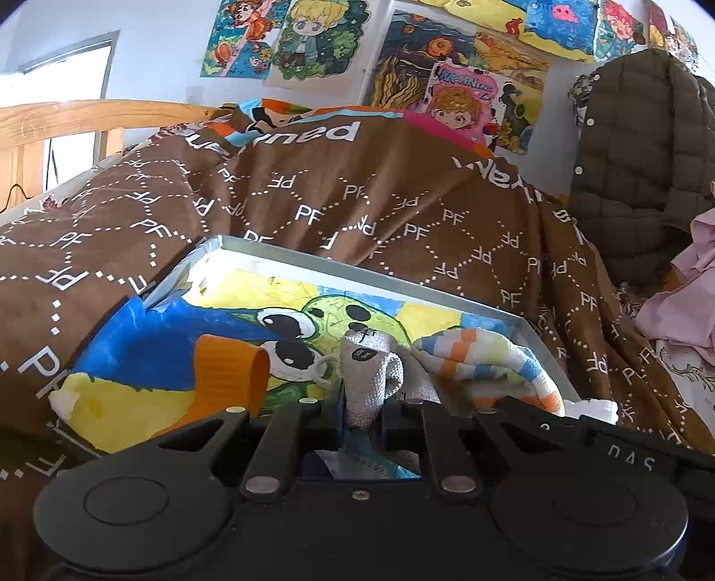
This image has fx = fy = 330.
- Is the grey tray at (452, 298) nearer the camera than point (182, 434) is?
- no
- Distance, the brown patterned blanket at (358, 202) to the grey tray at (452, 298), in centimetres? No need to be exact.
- Straight line: 17 centimetres.
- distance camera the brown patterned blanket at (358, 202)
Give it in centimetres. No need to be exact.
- 41 centimetres, roughly.
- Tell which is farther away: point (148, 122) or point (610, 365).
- It's point (148, 122).
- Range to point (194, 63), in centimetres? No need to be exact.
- Somewhere near 79 centimetres.
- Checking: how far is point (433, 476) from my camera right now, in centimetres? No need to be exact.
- 6 centimetres or so.
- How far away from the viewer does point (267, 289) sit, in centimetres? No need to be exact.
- The depth is 31 centimetres.
